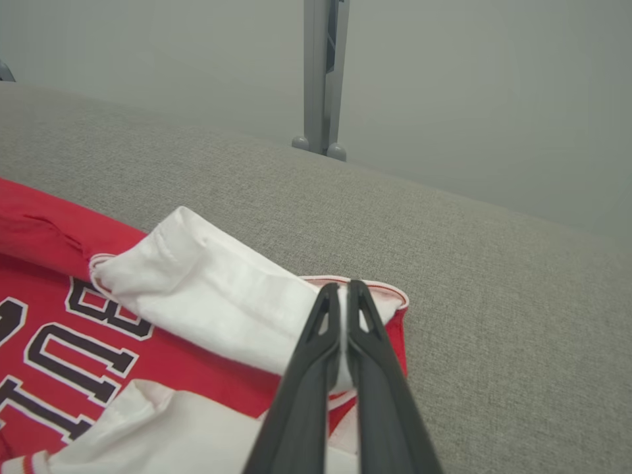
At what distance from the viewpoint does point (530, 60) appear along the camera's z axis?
1.404 ft

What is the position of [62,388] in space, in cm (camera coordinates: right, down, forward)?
(-11.8, 7.0, 15.1)

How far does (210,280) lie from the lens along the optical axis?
0.441 feet

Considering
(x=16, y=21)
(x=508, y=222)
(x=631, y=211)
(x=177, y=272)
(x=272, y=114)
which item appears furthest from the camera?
(x=16, y=21)

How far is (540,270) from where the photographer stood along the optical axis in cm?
23.7

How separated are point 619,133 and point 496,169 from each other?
0.163 metres

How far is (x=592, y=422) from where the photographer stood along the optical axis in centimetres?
15.2

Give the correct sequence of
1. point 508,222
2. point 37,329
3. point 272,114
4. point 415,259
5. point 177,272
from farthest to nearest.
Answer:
point 272,114, point 508,222, point 415,259, point 37,329, point 177,272

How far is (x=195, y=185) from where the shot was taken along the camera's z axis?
0.281 m

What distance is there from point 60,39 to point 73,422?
3.192ft

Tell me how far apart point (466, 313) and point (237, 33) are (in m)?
0.607

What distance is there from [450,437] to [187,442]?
0.117m

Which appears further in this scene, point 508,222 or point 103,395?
point 508,222

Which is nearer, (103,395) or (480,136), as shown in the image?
(103,395)

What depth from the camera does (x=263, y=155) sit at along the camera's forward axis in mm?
340

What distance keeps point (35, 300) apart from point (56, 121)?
0.279m

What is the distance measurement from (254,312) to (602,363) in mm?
212

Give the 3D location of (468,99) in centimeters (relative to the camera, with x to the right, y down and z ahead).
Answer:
(23.0, -20.9, 49.1)

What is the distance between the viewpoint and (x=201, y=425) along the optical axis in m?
0.130

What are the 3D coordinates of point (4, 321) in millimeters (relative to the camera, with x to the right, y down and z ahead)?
(-165, 45, 175)

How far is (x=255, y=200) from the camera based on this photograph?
272 millimetres

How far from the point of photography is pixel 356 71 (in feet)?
1.799

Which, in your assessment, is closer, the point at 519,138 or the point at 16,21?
the point at 519,138
